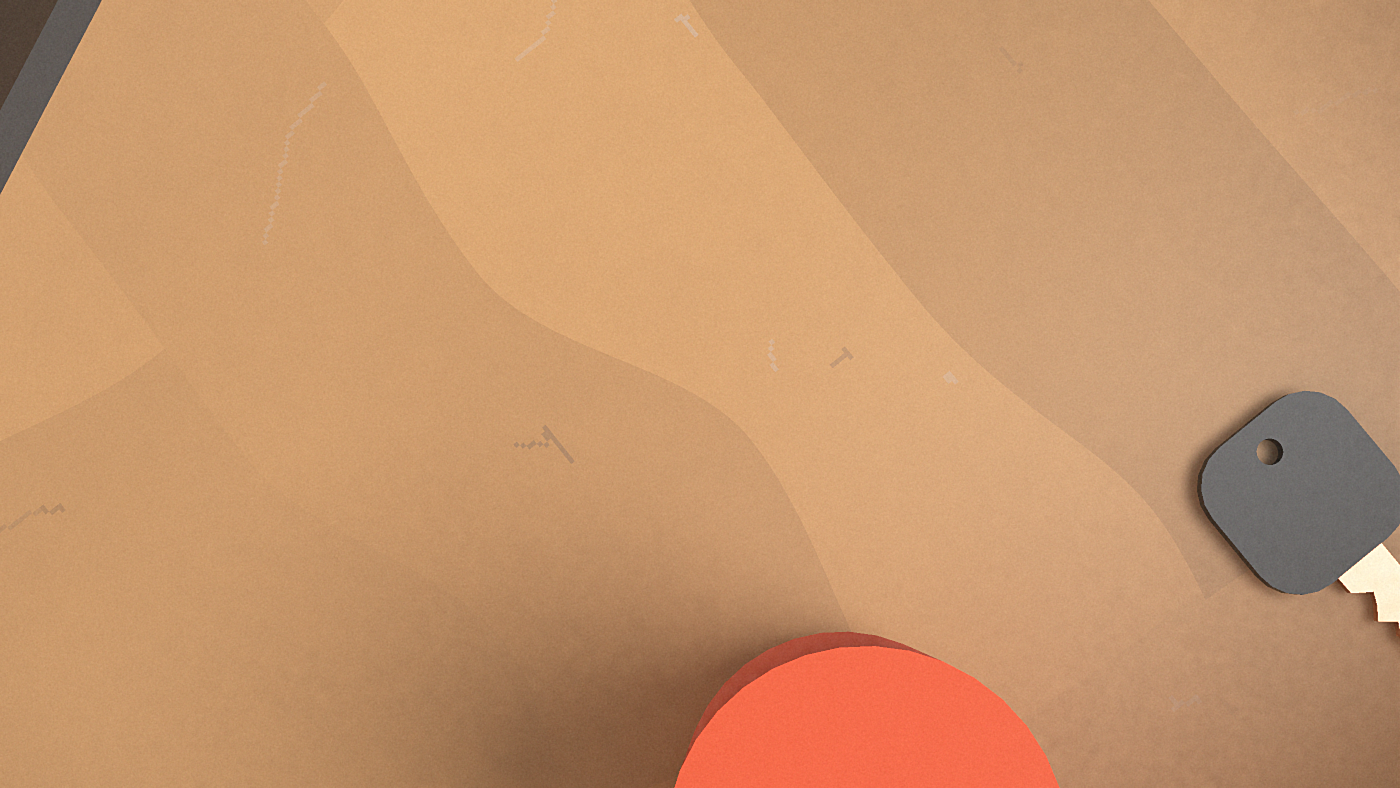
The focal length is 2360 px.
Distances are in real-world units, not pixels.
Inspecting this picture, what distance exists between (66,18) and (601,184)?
6.24 inches

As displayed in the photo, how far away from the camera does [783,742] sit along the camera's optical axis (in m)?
0.28

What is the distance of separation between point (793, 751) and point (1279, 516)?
0.354 ft

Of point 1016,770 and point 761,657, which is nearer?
point 1016,770

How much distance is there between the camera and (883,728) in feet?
0.93

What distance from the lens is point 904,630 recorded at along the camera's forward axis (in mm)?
359

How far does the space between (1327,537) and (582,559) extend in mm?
112

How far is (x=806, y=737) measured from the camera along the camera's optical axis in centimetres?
28.3

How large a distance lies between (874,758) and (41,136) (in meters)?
0.17

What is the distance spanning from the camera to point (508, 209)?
1.198 feet

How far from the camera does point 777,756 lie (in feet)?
0.93

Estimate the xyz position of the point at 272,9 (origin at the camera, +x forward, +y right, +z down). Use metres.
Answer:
(0.368, -0.067, -0.060)

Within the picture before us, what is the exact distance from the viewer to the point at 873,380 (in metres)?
0.36

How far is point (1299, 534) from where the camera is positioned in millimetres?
355

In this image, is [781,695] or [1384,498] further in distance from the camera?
[1384,498]

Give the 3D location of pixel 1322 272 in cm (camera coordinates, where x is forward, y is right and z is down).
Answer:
(36.2, 9.5, -1.9)

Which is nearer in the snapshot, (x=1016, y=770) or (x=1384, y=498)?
(x=1016, y=770)

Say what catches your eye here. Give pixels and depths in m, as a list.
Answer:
- key (1308, 502): 0.356 m
